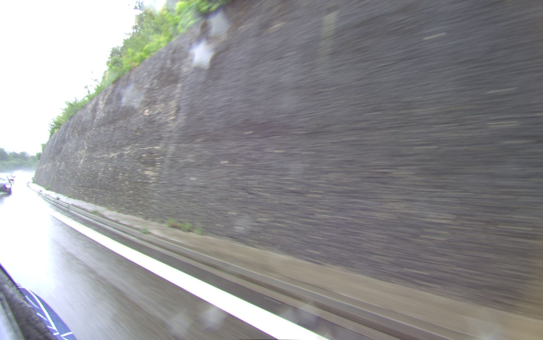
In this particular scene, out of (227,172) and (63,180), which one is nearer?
(227,172)

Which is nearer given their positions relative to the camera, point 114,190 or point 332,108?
point 332,108

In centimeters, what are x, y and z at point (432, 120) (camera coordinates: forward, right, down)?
(353, 207, -59)

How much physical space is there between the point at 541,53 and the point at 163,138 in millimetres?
8347

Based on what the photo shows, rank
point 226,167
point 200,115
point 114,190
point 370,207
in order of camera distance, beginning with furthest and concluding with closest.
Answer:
1. point 114,190
2. point 200,115
3. point 226,167
4. point 370,207

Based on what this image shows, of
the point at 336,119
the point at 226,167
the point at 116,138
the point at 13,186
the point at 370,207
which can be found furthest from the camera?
the point at 13,186

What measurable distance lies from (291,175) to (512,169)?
9.39 feet

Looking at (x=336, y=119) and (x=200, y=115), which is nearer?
(x=336, y=119)

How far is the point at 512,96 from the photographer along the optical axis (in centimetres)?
303

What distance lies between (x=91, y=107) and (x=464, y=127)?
2127 centimetres

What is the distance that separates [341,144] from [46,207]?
14.1 meters

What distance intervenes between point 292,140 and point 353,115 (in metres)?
1.17

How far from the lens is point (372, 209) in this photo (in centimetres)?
376

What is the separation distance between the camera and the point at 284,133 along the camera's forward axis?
5.17 m

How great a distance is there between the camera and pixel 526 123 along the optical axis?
2.90m

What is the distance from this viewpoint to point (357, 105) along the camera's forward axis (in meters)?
4.25

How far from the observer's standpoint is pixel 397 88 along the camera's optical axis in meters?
3.87

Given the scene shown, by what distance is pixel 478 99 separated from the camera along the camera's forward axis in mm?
3218

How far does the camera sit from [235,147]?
608cm

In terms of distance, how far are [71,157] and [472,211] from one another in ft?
70.9

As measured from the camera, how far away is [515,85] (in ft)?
9.99

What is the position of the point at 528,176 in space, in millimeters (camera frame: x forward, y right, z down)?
(2804, 2591, 73)

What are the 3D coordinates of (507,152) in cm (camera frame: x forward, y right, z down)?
(298, 254, -17)
